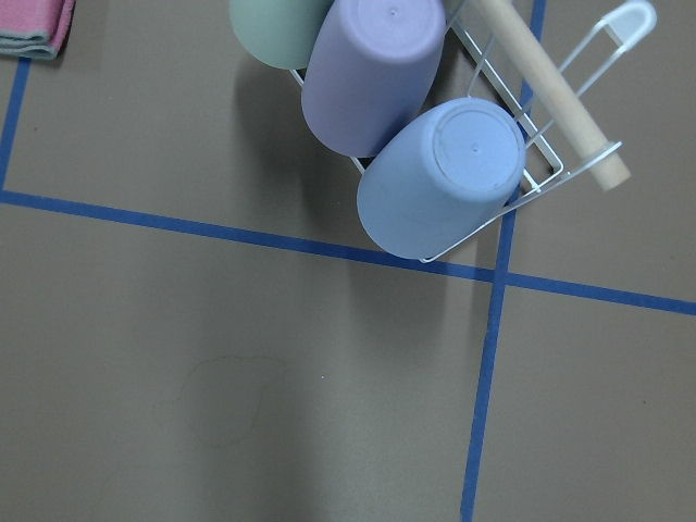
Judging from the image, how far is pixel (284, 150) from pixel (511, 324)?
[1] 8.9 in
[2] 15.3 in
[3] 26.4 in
1
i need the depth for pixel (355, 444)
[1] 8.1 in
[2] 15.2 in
2
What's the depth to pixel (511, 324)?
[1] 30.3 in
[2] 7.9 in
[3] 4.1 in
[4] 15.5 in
4
